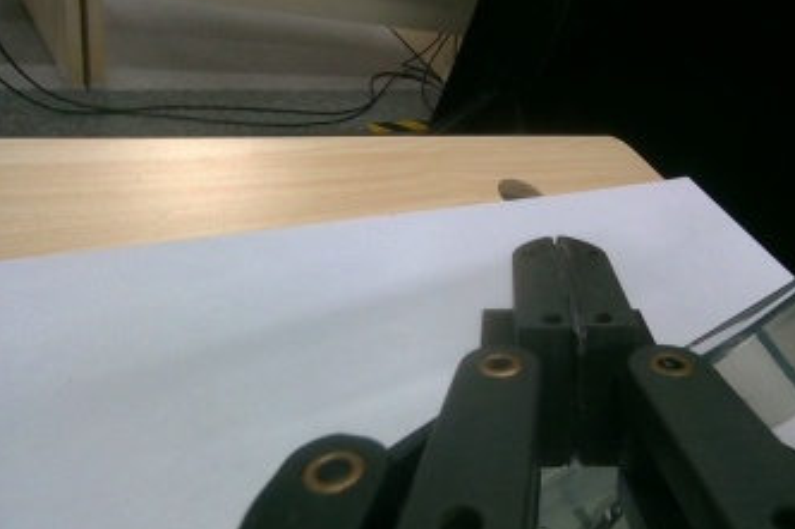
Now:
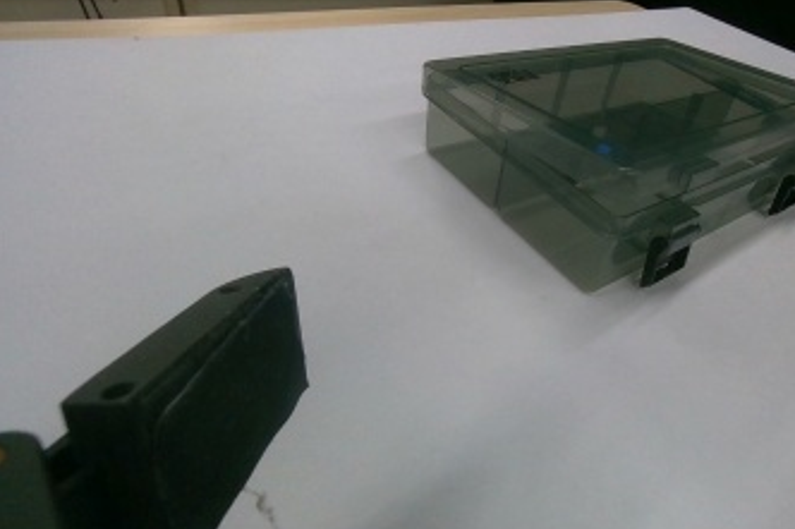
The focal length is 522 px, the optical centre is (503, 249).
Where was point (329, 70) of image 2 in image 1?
[249, 361]
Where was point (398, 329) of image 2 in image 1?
out of view
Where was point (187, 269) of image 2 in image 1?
out of view
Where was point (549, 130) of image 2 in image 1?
out of view
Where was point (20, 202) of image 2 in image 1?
out of view
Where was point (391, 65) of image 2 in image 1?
[347, 338]
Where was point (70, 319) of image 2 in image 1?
out of view
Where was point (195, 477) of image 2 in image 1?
on the gripper
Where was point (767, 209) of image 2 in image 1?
out of view
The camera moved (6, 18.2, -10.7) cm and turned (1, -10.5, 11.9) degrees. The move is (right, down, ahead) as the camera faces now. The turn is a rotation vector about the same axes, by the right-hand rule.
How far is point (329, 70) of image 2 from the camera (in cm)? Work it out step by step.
In image 1: (249, 361)
Lens distortion: small
With the camera's turn undone = (249, 361) rotated by (-1, 10.5, -11.9) degrees = (384, 401)
Disparity in y = 401 - 70 = 331 px
Pixels from centre = 401 - 249 = 152 px
Depth = (focal length * move down - pixels from centre * move ahead) / disparity = (522 * 18.2 - 152 * (-10.7)) / 331 = (9500.4 - (-1626.4)) / 331 = 11126.8 / 331 = 33.6 cm
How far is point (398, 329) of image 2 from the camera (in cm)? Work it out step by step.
In image 1: out of view, so can't triangulate
Depth by eye: about 18.5 cm
